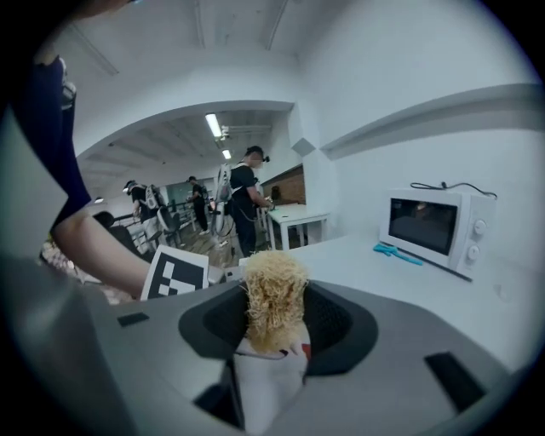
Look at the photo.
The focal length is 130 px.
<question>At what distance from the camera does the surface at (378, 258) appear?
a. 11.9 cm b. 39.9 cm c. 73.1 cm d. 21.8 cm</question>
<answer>b.</answer>
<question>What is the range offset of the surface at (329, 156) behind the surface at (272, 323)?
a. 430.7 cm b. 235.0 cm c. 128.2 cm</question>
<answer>c.</answer>
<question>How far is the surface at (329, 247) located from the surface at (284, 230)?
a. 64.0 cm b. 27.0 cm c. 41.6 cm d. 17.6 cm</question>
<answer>a.</answer>
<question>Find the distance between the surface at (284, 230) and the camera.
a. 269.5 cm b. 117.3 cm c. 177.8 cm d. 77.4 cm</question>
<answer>b.</answer>
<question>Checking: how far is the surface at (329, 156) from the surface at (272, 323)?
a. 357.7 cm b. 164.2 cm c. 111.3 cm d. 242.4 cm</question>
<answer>b.</answer>
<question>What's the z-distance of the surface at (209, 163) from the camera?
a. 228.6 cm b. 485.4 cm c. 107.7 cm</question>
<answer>b.</answer>
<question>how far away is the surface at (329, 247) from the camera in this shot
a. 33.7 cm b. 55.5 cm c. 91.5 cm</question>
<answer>b.</answer>
